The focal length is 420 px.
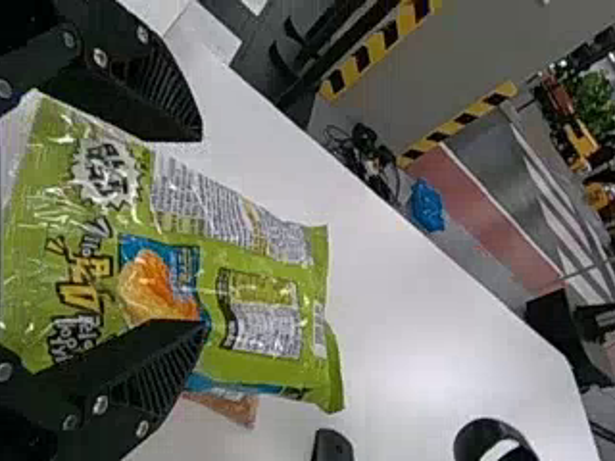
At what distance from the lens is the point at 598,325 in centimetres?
267.6

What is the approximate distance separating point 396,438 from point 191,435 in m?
0.26

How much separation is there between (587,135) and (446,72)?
311.14 inches

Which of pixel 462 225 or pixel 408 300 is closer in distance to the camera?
pixel 408 300

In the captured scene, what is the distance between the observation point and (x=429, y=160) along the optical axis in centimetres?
308.8

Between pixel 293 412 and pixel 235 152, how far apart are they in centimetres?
28.2

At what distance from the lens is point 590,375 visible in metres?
2.57

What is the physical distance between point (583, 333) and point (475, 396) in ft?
8.56

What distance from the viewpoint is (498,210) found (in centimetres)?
381.2

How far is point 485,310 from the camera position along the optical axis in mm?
791

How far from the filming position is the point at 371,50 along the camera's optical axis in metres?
2.10

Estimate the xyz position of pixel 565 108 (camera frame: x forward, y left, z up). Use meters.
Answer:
(8.014, -5.286, 2.505)

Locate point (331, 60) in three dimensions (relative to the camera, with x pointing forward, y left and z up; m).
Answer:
(1.386, -0.082, 0.568)

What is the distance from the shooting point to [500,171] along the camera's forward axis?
4.56 meters

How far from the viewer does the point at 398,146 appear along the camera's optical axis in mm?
2450

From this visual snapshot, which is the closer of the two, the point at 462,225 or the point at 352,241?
the point at 352,241

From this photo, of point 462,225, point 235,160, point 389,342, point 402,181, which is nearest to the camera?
point 235,160

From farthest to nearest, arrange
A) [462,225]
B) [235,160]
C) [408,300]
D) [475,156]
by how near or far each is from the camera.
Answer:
1. [475,156]
2. [462,225]
3. [408,300]
4. [235,160]

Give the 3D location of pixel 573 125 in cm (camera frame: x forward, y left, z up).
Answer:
(808.0, -549.7, 217.1)

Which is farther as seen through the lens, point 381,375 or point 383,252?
point 383,252

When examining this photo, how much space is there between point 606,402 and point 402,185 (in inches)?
118.72

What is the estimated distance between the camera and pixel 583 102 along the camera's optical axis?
7896 millimetres

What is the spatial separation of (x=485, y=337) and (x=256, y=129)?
55.3 cm
